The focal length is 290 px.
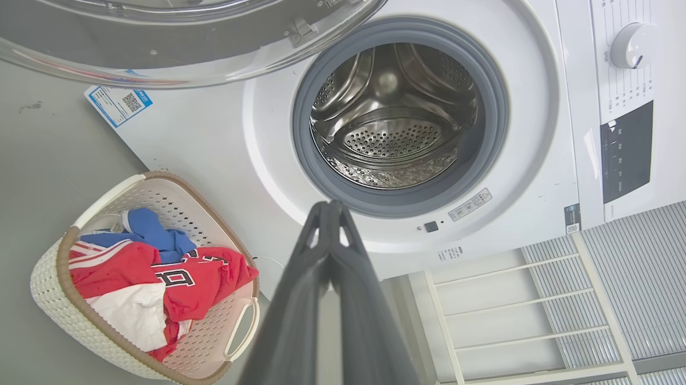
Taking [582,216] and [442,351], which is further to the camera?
[442,351]

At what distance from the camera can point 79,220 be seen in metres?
0.31

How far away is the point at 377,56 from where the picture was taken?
73.4cm

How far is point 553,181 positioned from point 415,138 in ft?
1.47

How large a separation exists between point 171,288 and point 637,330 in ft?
7.14

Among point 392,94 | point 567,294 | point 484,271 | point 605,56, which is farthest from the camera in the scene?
point 484,271

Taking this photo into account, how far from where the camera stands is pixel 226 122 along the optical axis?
18.61 inches

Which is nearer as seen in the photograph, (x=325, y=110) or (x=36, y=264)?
(x=36, y=264)

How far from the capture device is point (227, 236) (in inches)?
21.00

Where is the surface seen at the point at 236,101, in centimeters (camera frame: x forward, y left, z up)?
(45.1, 17.2, 14.6)

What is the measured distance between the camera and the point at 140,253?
400mm

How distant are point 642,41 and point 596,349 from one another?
6.313 feet

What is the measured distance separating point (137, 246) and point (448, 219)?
0.52 metres

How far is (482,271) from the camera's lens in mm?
1957

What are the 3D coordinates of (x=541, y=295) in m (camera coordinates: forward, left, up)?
(1.747, -1.238, -0.645)

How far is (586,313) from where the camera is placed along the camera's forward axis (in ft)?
5.27

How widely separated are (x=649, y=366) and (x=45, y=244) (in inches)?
95.66

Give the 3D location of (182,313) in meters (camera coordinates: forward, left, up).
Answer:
(0.442, 0.253, -0.192)

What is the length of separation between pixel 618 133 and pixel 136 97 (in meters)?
0.78

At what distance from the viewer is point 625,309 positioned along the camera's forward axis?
150.0 centimetres

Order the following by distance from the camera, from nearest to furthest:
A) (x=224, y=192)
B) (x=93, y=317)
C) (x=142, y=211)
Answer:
1. (x=93, y=317)
2. (x=142, y=211)
3. (x=224, y=192)

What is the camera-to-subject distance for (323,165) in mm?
539

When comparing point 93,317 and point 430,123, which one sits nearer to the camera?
point 93,317
